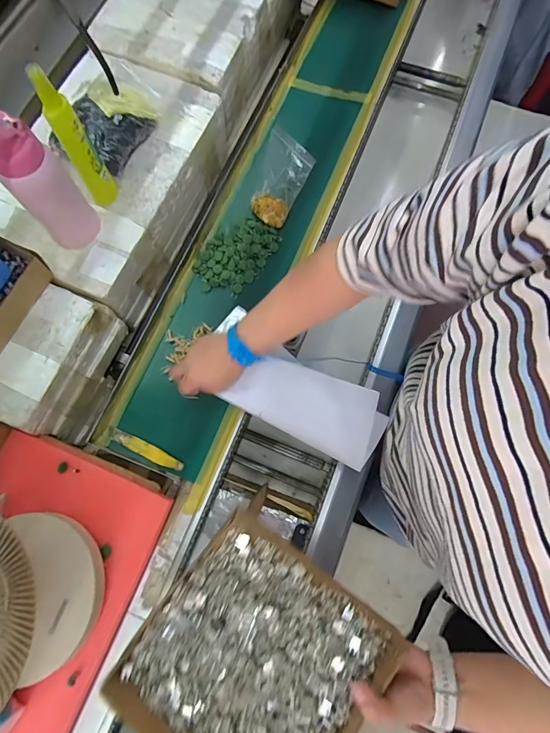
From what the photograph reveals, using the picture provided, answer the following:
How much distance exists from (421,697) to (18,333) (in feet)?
2.215

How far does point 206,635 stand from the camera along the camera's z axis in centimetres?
39.0

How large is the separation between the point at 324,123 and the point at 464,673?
0.944 m

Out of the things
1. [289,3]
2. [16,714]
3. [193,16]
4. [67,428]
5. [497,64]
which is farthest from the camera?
[497,64]

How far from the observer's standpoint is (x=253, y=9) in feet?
2.487

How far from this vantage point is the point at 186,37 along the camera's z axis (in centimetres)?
73.6

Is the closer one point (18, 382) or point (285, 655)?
point (285, 655)

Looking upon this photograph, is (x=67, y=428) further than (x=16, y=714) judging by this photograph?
Yes

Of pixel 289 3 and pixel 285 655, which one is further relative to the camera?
pixel 289 3

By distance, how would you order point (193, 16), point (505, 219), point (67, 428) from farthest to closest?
point (193, 16), point (67, 428), point (505, 219)

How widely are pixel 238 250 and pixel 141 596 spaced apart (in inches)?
21.67

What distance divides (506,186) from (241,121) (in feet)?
2.608

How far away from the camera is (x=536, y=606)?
231 millimetres

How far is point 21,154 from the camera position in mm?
462

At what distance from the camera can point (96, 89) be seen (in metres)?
0.646

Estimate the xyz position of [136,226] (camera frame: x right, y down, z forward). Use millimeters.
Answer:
(-231, -232, 646)

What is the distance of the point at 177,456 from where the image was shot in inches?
23.40

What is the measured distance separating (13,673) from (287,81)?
1.000 m

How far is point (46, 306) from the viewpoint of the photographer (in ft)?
1.946

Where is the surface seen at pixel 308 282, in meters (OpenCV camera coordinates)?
(0.038, -0.095, 0.440)

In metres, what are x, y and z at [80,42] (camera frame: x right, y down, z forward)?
(-0.370, -0.616, 0.738)

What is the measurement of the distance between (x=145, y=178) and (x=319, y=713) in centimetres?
76.7

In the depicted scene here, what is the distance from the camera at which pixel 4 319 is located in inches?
22.62
